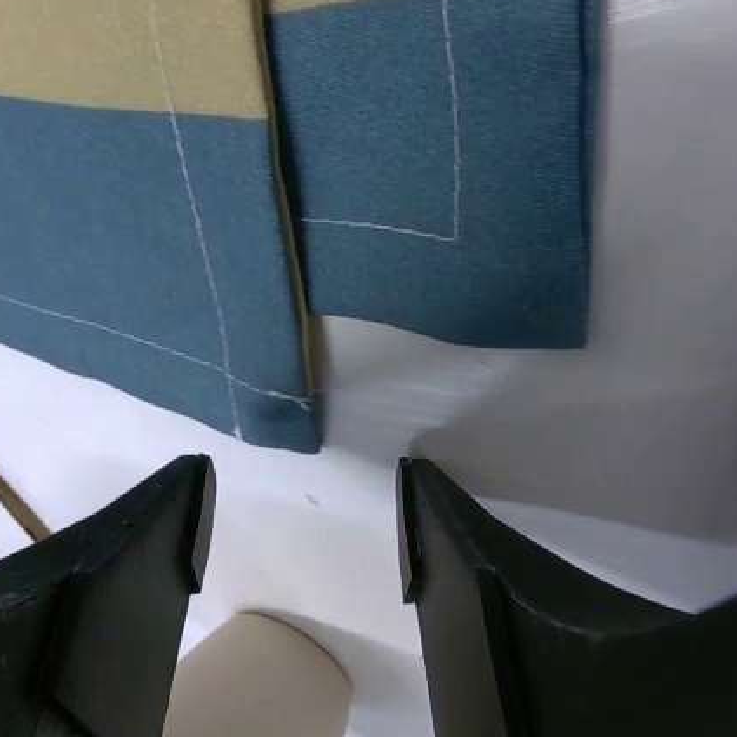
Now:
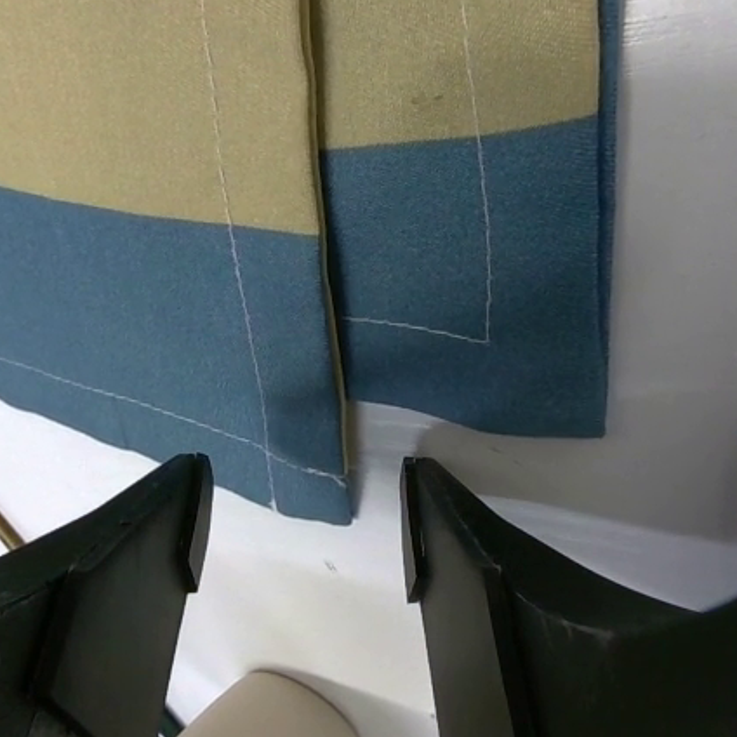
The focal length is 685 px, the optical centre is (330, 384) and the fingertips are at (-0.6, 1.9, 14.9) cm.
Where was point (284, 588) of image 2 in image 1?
[263, 523]
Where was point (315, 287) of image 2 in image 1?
[266, 182]
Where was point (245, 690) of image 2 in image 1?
[231, 632]
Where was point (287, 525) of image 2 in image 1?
[255, 454]
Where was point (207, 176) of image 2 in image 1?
[144, 54]
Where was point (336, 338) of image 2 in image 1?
[293, 242]
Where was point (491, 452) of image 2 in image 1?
[463, 361]
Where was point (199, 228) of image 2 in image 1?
[140, 119]
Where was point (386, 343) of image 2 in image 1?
[348, 247]
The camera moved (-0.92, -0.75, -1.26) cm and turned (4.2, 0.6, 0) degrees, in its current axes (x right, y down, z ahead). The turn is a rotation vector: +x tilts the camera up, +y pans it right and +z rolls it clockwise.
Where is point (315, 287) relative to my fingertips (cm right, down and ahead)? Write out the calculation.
In image 1: (266, 182)
Lens distortion: small
With the camera's turn undone = (266, 182) rotated by (-4.2, -0.6, 0) degrees = (260, 235)
Disparity in x = 260 - 315 = -55 px
Pixels from centre = 260 - 330 = -70 px
Depth = (focal length * move right - pixels from centre * move ahead) / disparity = (685 * (-0.92) - (-70) * (-1.26)) / (-55) = (-630.2 - 88.2) / (-55) = -718.4 / (-55) = 13.1 cm
Right of the camera = (x - centre x) * depth / focal length = (315 - 330) * 13.1 / 685 = -0.3 cm
Down from the camera = (y - centre y) * depth / focal length = (287 - 384) * 13.1 / 685 = -1.9 cm
Offset = (right, down, depth) - fingertips = (-0.3, -1.9, 13.1) - (-0.6, 1.9, 14.9) = (0.3, -3.8, -1.8) cm
Between the fingers? no
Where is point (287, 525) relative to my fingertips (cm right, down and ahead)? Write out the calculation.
In image 1: (255, 454)
Lens distortion: small
With the camera's turn undone = (255, 454) rotated by (-4.2, -0.6, 0) degrees = (247, 505)
Disparity in x = 247 - 287 = -40 px
Pixels from centre = 247 - 330 = -83 px
Depth = (focal length * move right - pixels from centre * move ahead) / disparity = (685 * (-0.92) - (-83) * (-1.26)) / (-40) = (-630.2 - 104.58) / (-40) = -734.78 / (-40) = 18.4 cm
Right of the camera = (x - centre x) * depth / focal length = (287 - 330) * 18.4 / 685 = -1.2 cm
Down from the camera = (y - centre y) * depth / focal length = (525 - 384) * 18.4 / 685 = 3.8 cm
Offset = (right, down, depth) - fingertips = (-1.2, 3.8, 18.4) - (-0.6, 1.9, 14.9) = (-0.6, 1.9, 3.5) cm
Between the fingers? no
